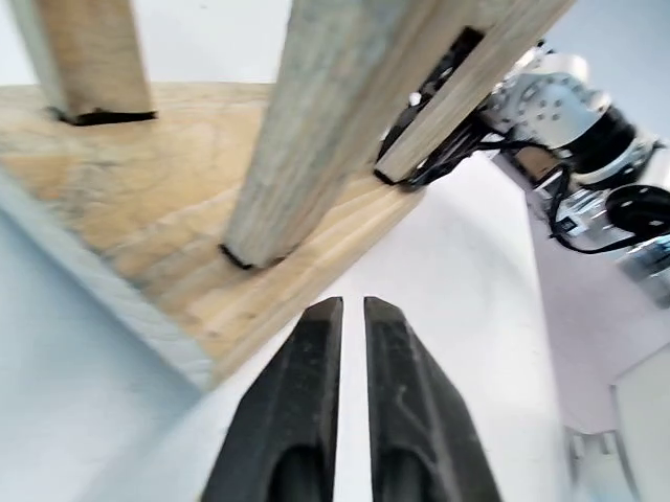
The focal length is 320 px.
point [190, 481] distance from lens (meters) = 0.114
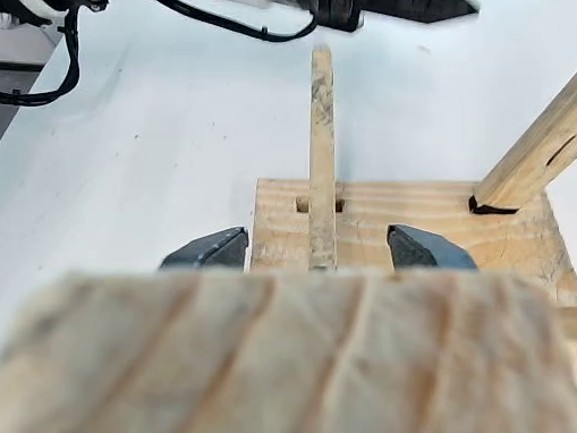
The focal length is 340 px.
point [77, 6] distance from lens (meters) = 0.246
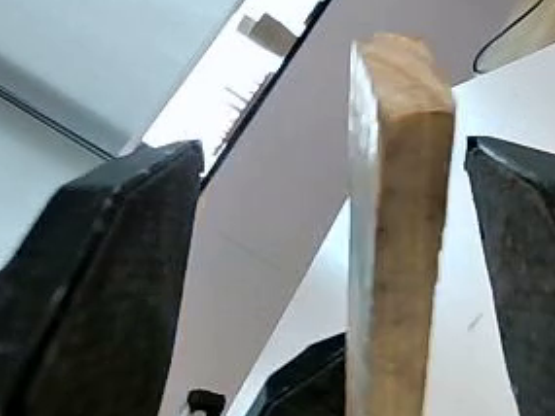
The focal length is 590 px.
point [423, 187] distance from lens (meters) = 0.086
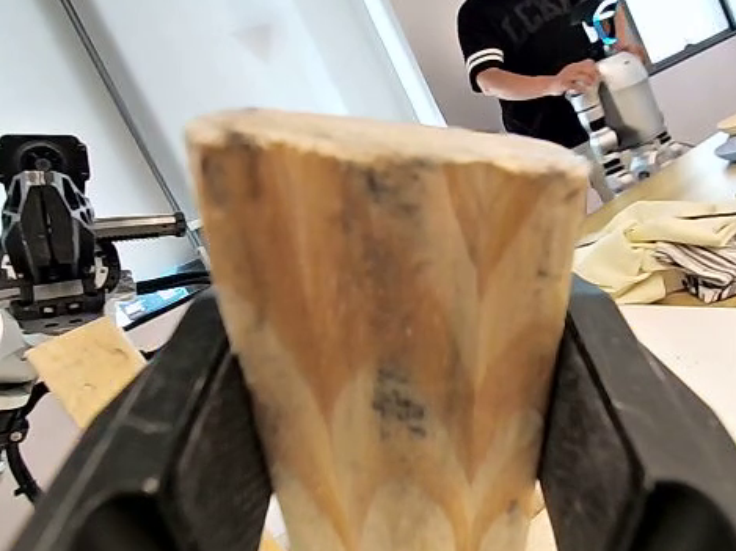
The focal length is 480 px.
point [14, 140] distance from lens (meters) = 0.289
